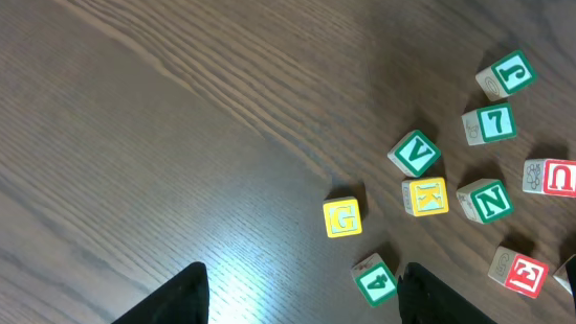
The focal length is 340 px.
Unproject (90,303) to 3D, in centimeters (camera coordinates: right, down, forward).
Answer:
(-19.7, 14.1, 34.3)

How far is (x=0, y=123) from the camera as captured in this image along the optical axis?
0.358 meters

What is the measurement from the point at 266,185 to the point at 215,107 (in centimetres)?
9.2

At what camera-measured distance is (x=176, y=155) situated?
13.35 inches

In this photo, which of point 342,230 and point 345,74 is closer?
point 342,230

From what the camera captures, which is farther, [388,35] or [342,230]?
[388,35]

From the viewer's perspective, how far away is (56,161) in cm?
35.1

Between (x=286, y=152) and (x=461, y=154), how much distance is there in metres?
0.165

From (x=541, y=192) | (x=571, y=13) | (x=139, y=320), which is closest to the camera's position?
(x=139, y=320)

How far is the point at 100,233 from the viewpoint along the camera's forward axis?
0.344 metres

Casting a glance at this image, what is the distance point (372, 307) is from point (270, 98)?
0.728ft

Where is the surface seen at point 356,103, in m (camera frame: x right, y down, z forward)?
(0.066, -0.056, 0.324)

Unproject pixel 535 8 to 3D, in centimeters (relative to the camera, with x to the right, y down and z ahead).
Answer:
(23.5, -14.5, 31.0)

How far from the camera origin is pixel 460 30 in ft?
1.038

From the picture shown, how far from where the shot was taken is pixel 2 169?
0.356m

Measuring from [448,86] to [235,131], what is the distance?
0.209 m

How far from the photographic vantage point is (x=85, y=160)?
34.8 cm

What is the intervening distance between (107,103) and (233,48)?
5.46 inches

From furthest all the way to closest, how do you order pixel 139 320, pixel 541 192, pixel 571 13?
pixel 571 13 > pixel 541 192 > pixel 139 320

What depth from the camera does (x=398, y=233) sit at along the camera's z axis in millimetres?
316

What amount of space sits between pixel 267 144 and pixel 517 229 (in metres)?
0.248

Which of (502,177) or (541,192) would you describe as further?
(502,177)

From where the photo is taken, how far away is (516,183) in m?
0.307
